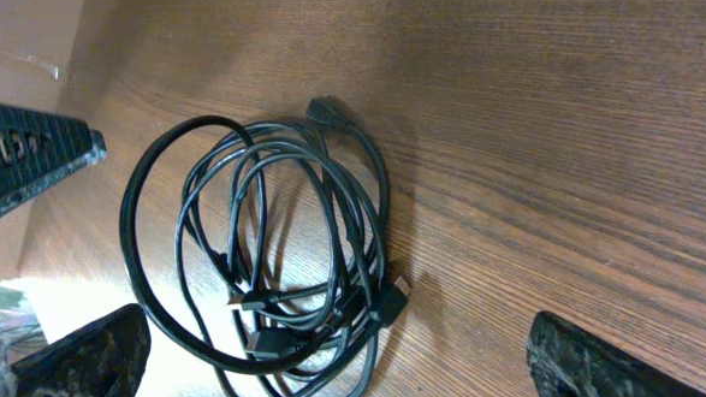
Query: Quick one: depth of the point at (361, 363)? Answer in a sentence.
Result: The point at (361, 363) lies at roughly 0.230 m from the camera.
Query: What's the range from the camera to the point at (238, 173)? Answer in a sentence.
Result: Along the camera's viewing axis, the point at (238, 173) is 0.307 m out.
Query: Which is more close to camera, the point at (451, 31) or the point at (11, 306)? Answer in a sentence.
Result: Looking at the point at (451, 31) and the point at (11, 306), the camera sits closer to the point at (451, 31).
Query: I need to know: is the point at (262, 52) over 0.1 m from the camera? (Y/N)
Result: Y
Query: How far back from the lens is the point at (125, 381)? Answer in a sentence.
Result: The depth of the point at (125, 381) is 0.084 m.
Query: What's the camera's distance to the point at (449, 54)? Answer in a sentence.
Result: The distance between the lens and the point at (449, 54) is 0.219 m.
